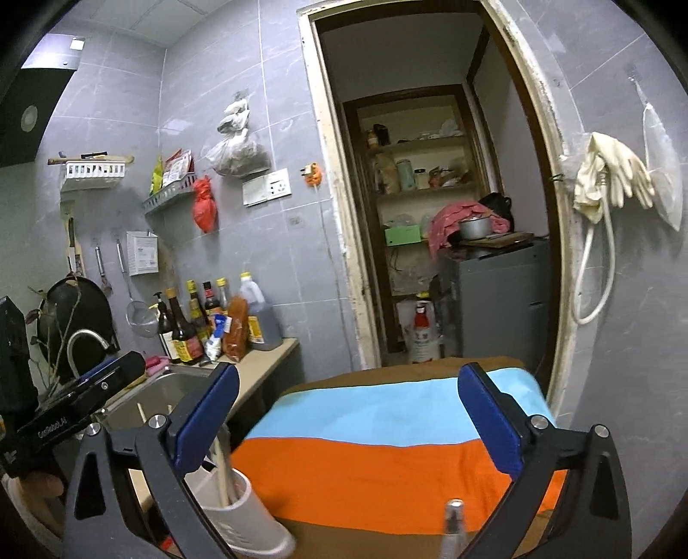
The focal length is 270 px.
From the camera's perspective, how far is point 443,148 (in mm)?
1755

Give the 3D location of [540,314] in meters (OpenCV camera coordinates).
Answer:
(0.923, 0.117, 1.005)

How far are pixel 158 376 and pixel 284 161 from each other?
824 millimetres

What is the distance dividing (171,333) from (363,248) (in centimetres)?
71.2

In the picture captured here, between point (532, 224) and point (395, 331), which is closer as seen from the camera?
point (532, 224)

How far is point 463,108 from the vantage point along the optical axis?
58.67 inches

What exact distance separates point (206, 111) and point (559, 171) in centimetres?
124.0

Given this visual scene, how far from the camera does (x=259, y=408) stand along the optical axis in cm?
85.0

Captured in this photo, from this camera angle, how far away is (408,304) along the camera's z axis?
2013 mm

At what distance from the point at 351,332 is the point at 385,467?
1.747ft

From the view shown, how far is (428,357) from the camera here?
5.656 ft

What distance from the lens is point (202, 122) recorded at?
2.472ft

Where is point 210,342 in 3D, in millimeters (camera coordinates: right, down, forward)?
(-453, 177, 793)

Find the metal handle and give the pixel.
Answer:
(452,529)

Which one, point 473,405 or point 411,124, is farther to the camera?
point 411,124

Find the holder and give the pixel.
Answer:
(249, 520)

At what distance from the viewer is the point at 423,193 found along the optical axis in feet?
6.186

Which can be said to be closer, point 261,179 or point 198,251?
point 261,179

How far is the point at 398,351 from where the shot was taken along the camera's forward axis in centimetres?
211.0
